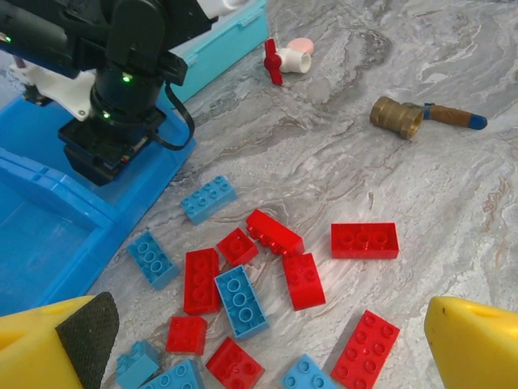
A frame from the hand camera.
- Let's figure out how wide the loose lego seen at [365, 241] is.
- 3.6 cm.
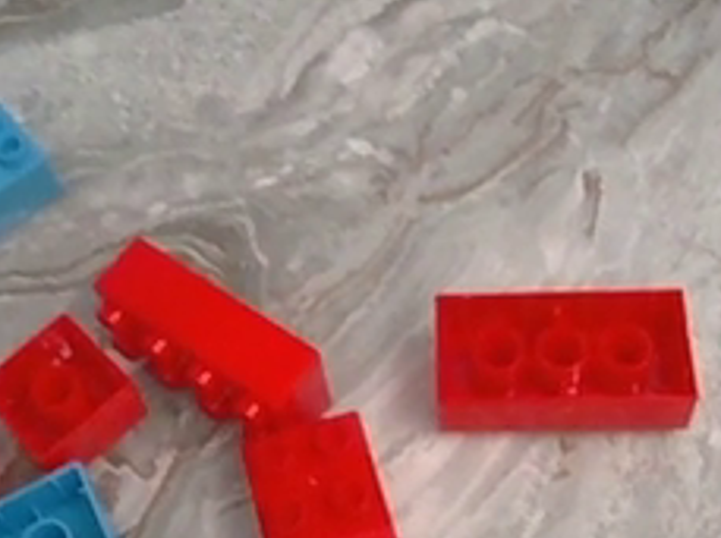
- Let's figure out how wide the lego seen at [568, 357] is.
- 3.6 cm.
